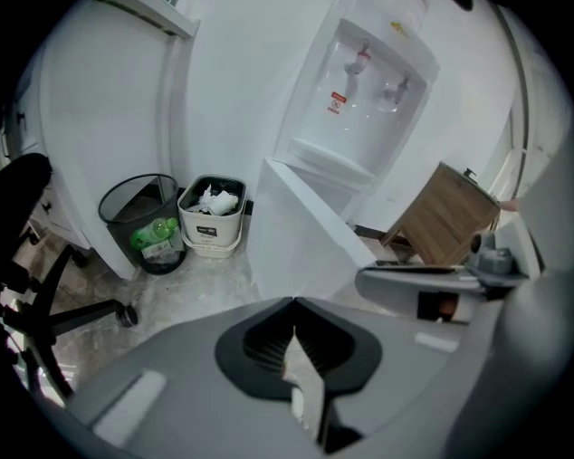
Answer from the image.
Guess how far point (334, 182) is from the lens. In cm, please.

Around 31.5 cm

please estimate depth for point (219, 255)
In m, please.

Around 0.460 m

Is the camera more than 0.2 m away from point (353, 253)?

No

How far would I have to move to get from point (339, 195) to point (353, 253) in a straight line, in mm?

Around 275 mm

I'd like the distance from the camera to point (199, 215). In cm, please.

Around 32.7 cm

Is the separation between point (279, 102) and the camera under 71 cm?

Yes

